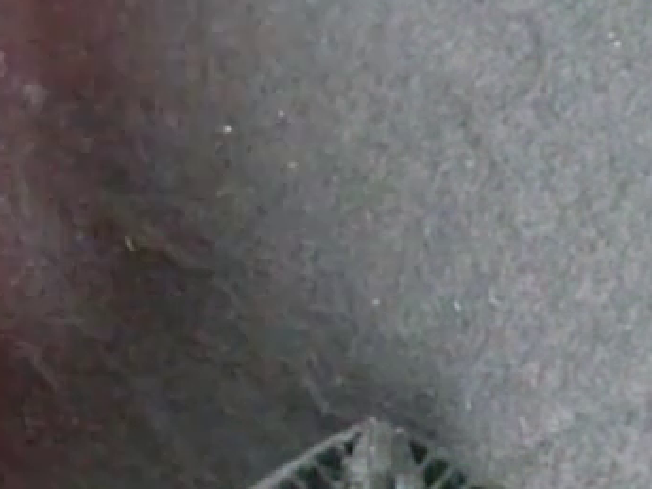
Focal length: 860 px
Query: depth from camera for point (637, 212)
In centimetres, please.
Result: ~12.0cm
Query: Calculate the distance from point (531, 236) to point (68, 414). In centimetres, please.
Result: ~8.7cm
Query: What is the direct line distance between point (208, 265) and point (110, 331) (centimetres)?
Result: ~2.2cm
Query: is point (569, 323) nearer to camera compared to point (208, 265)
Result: yes
